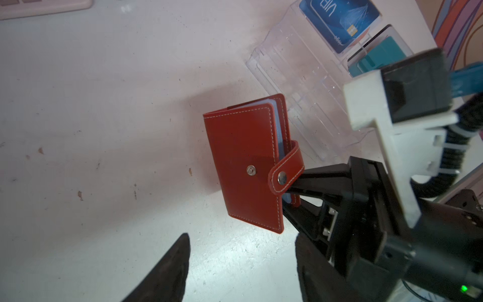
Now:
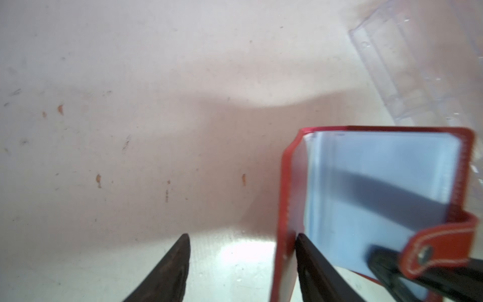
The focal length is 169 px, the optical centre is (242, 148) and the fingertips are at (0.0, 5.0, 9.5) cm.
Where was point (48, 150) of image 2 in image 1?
[35, 182]
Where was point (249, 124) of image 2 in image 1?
[187, 134]
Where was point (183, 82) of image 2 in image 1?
[135, 115]
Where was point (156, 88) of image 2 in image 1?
[115, 122]
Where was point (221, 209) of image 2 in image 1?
[177, 194]
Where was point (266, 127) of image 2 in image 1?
[200, 134]
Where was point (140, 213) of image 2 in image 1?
[116, 211]
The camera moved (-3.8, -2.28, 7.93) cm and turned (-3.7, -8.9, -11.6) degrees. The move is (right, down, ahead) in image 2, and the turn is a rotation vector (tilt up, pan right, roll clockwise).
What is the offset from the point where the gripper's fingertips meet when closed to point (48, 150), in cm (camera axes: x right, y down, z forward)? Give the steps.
In image 1: (35, 182)
Lens distortion: small
Corrected for the turn = (35, 182) rotated by (3.7, 8.9, 11.6) degrees = (90, 133)
Shift in x = 90 - 48 = 42 px
Pixels from centre = 90 - 242 = -152 px
Depth = (focal length * move right - pixels from centre * move ahead) / shift = (169 * (-3.8) - (-152) * 7.93) / 42 = (-642.2 - (-1205.36)) / 42 = 563.16 / 42 = 13.4 cm
Right of the camera = (x - centre x) * depth / focal length = (48 - 242) * 13.4 / 169 = -15.4 cm
Down from the camera = (y - centre y) * depth / focal length = (150 - 148) * 13.4 / 169 = 0.2 cm
From the fingertips = (right, down, depth) - fingertips = (-15.4, 0.2, 13.4) - (0.0, 5.0, 9.5) = (-15.4, -4.8, 3.9) cm
Between the fingers? no
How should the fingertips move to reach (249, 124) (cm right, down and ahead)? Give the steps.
In image 1: (187, 134)
Lens distortion: small
Corrected for the turn = (187, 134) rotated by (3.7, 8.9, 11.6) degrees = (219, 116)
Shift in x = 219 - 249 = -30 px
Pixels from centre = 219 - 242 = -23 px
Depth = (focal length * move right - pixels from centre * move ahead) / shift = (169 * (-3.8) - (-23) * 7.93) / (-30) = (-642.2 - (-182.39)) / (-30) = -459.81 / (-30) = 15.3 cm
Right of the camera: about 0.6 cm
Down from the camera: about -2.0 cm
From the fingertips = (right, down, depth) - fingertips = (0.6, -2.0, 15.3) - (0.0, 5.0, 9.5) = (0.6, -7.0, 5.8) cm
Between the fingers? no
